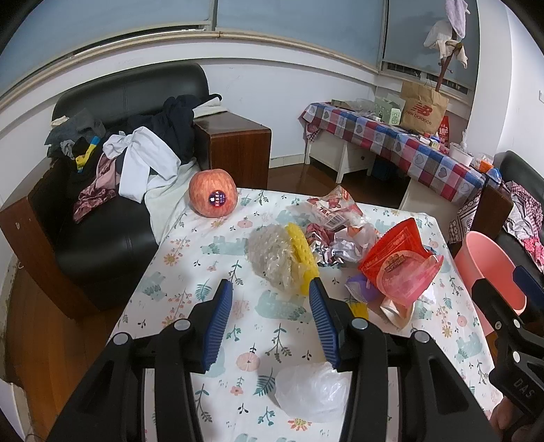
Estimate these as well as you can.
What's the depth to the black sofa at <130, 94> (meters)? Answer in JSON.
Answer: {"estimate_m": 0.68}
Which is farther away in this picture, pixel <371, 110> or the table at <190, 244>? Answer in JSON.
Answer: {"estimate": "pixel <371, 110>"}
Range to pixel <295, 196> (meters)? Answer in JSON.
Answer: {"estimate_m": 0.39}
